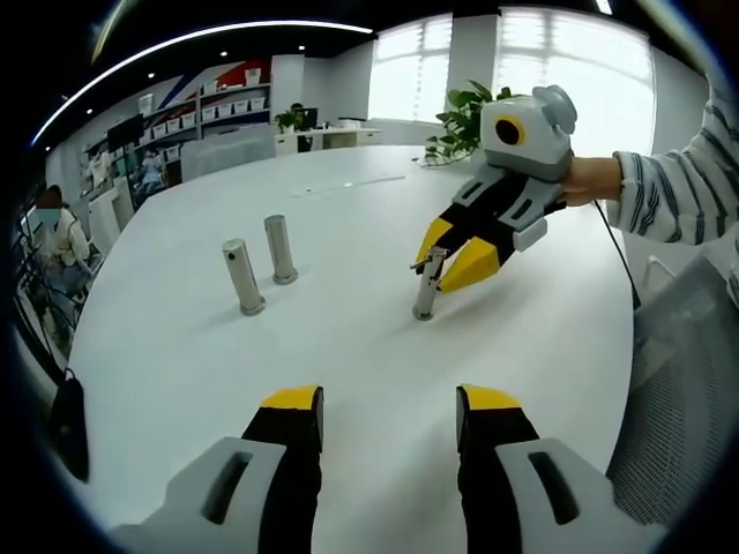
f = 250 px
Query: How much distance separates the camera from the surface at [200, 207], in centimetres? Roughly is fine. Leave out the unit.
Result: 40
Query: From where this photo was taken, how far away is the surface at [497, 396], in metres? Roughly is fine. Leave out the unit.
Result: 0.09
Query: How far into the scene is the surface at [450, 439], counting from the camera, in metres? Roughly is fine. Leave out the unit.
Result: 0.12
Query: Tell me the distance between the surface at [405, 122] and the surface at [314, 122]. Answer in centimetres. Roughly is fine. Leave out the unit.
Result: 129
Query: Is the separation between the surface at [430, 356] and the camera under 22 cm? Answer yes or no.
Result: Yes
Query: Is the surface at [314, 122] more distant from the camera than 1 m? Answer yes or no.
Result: Yes
